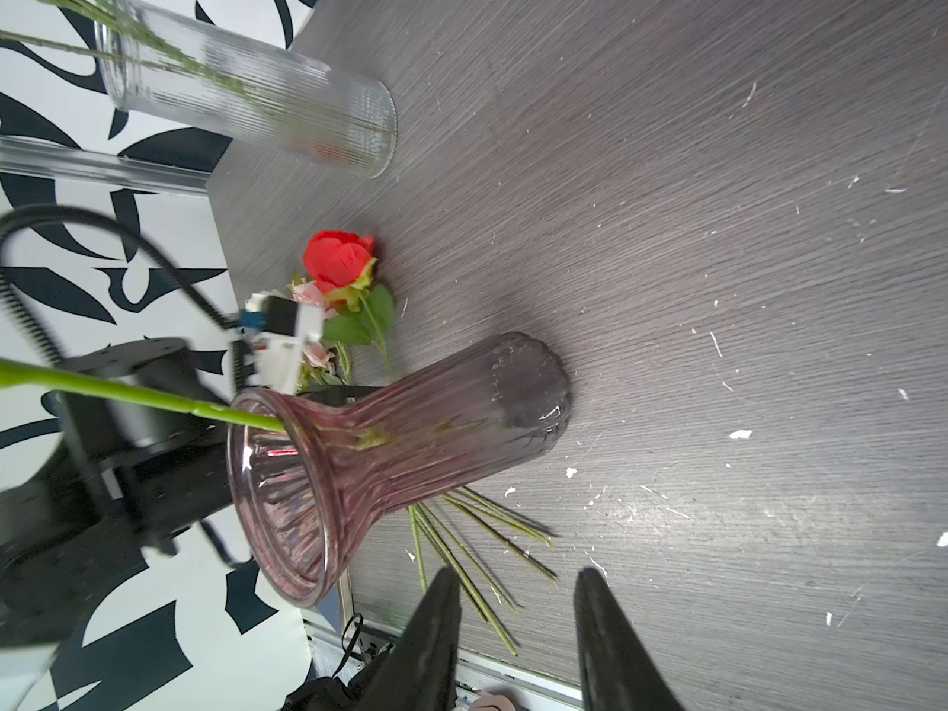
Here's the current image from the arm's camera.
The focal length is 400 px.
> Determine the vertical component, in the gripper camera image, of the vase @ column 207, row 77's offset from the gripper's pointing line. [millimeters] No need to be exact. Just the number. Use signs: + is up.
+130
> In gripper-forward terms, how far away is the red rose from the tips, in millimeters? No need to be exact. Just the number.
361
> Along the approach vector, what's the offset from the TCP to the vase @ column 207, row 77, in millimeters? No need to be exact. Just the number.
296
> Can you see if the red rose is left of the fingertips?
yep
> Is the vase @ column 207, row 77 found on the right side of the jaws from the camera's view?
nope
